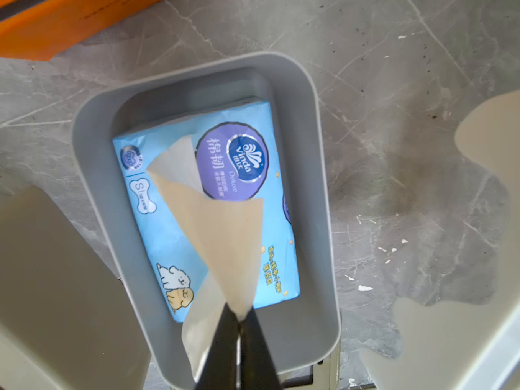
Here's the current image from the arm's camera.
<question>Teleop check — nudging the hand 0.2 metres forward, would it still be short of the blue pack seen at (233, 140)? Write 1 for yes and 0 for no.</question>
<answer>0</answer>
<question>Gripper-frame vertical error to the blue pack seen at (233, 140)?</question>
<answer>up 0.035 metres</answer>
